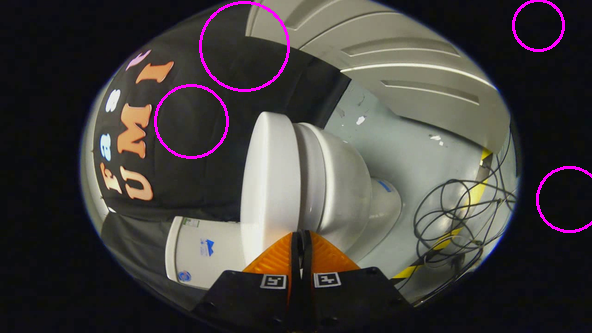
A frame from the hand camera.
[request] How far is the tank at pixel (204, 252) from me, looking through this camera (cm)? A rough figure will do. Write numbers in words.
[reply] thirty-seven centimetres
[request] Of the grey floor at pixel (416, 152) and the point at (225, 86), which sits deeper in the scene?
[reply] the point at (225, 86)
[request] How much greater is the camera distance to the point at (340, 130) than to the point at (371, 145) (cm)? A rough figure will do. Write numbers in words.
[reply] eighteen centimetres
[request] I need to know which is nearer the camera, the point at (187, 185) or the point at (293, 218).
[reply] the point at (293, 218)
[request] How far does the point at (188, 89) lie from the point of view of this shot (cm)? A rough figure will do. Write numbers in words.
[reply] fifty-five centimetres
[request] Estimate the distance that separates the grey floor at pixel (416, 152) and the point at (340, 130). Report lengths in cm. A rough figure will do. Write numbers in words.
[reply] forty-three centimetres
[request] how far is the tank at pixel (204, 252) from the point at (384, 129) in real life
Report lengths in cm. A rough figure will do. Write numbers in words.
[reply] eighty-five centimetres
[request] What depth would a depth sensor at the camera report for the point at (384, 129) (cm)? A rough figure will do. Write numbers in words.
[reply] fifty-one centimetres
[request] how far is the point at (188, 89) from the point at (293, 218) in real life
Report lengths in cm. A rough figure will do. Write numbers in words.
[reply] ninety-eight centimetres
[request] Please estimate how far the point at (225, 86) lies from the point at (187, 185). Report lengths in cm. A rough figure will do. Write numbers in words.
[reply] eighty-two centimetres
